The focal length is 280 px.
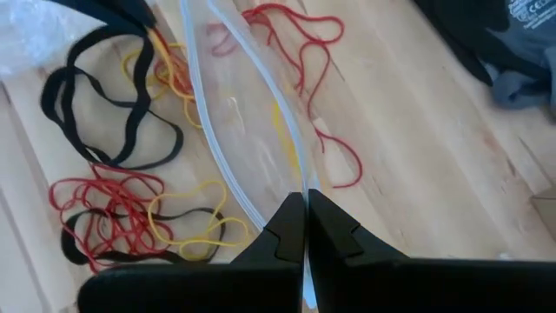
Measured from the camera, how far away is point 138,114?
261mm

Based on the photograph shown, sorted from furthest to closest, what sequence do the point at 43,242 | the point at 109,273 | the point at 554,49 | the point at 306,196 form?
the point at 43,242 → the point at 554,49 → the point at 306,196 → the point at 109,273

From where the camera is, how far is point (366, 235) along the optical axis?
69 mm

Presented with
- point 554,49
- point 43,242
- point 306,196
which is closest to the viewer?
point 306,196

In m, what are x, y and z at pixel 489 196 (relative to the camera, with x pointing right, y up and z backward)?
(0.194, -0.036, -0.254)

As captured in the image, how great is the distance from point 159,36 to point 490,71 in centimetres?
31.8

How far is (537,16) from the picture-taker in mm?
254

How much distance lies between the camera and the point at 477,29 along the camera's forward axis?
256mm

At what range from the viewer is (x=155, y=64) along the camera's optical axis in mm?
282

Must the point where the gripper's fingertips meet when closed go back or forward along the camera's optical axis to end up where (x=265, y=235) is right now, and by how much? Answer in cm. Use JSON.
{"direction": "back", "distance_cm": 4.0}

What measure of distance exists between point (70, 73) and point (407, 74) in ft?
1.077

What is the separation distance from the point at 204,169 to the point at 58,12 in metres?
0.228

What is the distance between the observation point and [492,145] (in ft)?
0.848

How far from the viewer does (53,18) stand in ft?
0.956

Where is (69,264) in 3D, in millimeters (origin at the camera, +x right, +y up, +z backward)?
(-197, -103, -267)

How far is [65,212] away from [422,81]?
1.204 ft

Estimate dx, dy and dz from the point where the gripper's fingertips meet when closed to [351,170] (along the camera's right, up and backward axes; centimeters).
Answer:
(6.0, 0.5, -15.4)

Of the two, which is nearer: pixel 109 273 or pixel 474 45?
pixel 109 273

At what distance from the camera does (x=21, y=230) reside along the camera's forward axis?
0.273 meters

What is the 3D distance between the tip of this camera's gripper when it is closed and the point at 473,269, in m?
0.077

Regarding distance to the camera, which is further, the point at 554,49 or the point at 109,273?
the point at 554,49

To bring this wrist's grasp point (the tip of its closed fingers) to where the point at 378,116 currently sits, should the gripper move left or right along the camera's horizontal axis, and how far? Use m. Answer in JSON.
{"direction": "right", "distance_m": 0.087}

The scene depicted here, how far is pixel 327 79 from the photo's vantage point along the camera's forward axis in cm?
27.3

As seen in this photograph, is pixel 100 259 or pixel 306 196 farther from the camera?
pixel 100 259

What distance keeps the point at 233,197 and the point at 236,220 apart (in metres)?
0.021

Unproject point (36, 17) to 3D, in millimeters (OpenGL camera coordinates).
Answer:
(-250, 145, -293)

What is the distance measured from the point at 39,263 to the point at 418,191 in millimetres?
365
